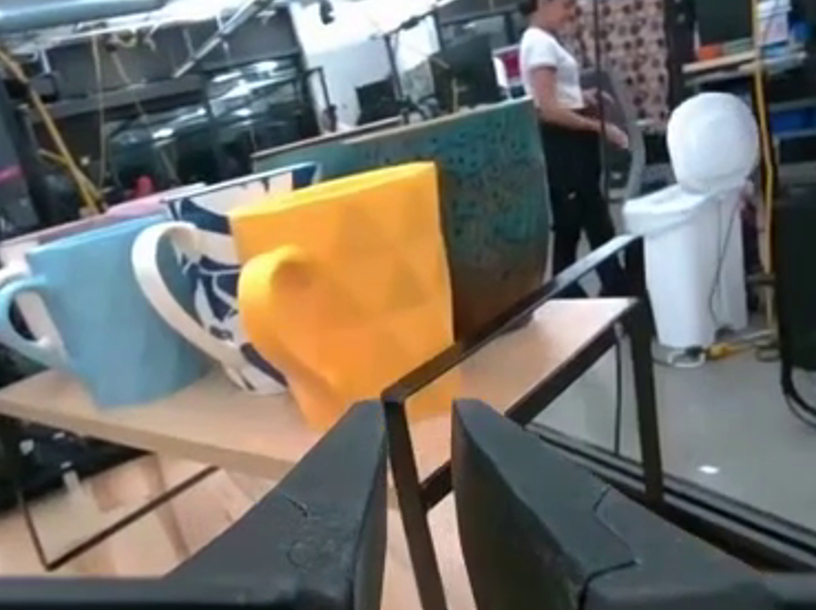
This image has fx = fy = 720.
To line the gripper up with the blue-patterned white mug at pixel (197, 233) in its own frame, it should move 8.7 cm to the left and 3.3 cm down.
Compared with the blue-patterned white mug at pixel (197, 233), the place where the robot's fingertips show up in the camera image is lower.
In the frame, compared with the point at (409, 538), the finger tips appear higher.
